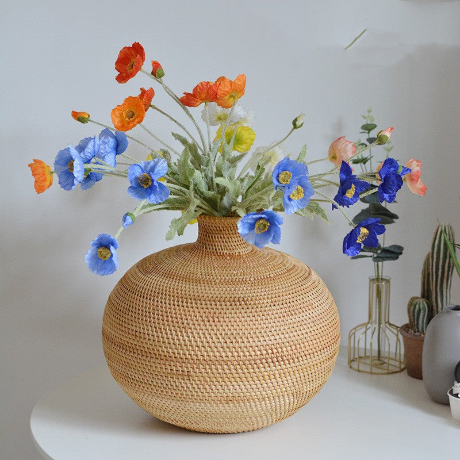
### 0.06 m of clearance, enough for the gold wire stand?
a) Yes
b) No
b)

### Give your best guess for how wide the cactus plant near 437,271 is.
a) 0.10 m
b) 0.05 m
b)

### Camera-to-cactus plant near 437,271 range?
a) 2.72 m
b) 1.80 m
b)

